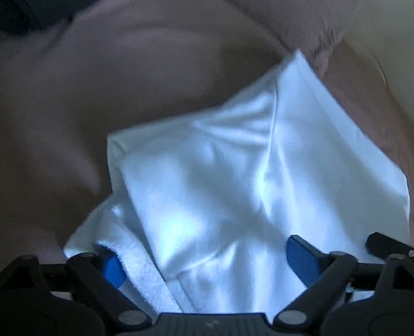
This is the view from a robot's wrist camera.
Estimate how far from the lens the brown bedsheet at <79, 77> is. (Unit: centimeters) 16.2 centimeters
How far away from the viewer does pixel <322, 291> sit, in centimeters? 7.2 centimeters
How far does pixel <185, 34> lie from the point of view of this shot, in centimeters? 23.6 centimeters
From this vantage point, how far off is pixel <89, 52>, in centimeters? 17.4 centimeters
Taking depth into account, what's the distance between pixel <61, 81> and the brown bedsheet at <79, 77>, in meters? 0.013 meters
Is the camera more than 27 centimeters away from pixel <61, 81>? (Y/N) N
